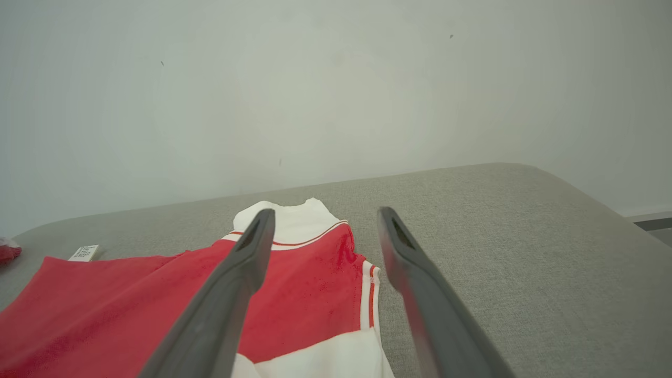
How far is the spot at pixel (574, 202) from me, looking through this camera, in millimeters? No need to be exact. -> 316 mm
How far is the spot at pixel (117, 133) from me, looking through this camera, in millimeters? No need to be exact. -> 593 mm
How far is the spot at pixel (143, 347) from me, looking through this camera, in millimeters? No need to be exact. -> 215 mm
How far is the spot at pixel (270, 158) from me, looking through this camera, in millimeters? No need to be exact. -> 606 mm
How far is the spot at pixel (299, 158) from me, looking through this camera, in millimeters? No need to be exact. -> 603 mm
